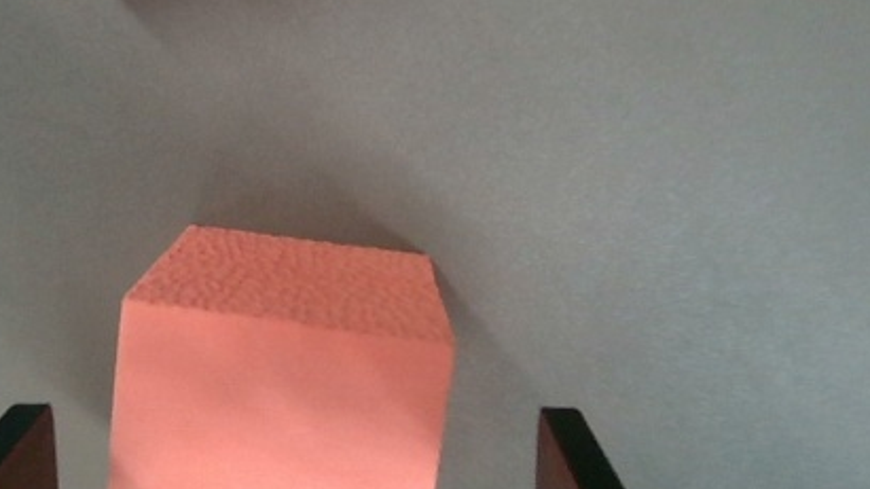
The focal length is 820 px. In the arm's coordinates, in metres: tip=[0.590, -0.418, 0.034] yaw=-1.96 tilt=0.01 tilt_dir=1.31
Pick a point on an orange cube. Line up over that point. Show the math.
Orange cube: at (274, 454)
Where the gripper would land: (296, 454)
Gap right in the picture ≈ -0.002 m
Gap up in the picture ≈ 0.010 m
Picture right, in the arm's axes = (cos(yaw), sin(yaw)) = (cos(-1.96), sin(-1.96)) = (-0.379, -0.925)
Picture up, in the arm's axes = (-sin(yaw), cos(yaw)) = (0.925, -0.379)
Move = gap right × picture right + gap up × picture up = -0.002 × (-0.379, -0.925) + 0.010 × (0.925, -0.379) = (0.010, -0.002) m
Target = tip + move = (0.590, -0.418) + (0.010, -0.002) = (0.600, -0.420) m
Length of the move = √(0.010² + (-0.002)²) = 0.010 m
Lined up to begin with (within 0.02 m)? 0.010 < 0.02, so yes
